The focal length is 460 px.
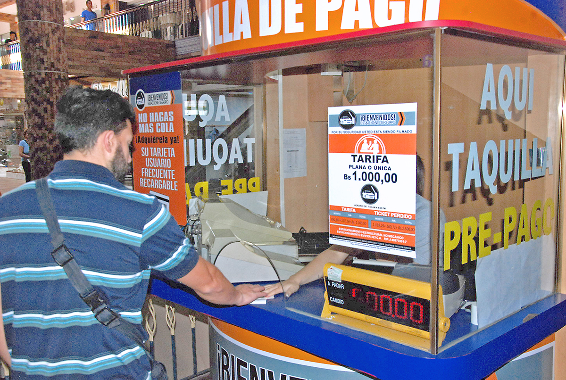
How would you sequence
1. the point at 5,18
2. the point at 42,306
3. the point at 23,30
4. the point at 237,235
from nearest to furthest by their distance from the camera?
the point at 42,306, the point at 237,235, the point at 23,30, the point at 5,18

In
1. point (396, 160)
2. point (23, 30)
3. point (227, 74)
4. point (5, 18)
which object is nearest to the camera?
point (396, 160)

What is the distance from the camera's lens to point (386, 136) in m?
1.62

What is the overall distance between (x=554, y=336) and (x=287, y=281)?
1.19m

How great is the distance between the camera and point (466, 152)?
1651 mm

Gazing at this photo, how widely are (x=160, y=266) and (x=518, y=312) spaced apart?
136 cm

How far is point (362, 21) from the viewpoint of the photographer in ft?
6.51

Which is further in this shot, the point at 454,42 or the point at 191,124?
the point at 191,124

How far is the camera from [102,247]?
1316 mm

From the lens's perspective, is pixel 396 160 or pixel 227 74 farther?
pixel 227 74

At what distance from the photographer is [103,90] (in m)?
1.53

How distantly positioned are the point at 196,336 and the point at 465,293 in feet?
7.89

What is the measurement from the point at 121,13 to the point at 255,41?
36.7ft

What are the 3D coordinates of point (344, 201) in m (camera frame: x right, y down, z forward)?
(0.24, 0.04, 1.79)

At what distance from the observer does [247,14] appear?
2277 millimetres

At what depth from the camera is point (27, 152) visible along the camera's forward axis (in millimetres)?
11414

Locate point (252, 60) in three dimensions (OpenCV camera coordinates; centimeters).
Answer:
(-14, -59, 213)

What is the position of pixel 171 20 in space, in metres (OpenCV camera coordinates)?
(-2.49, -3.80, 10.42)

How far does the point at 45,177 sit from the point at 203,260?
55 cm

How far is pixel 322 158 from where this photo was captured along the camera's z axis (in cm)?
362

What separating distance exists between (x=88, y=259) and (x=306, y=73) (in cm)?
230

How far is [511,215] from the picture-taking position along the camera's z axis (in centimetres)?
181

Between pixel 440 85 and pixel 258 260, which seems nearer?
pixel 440 85
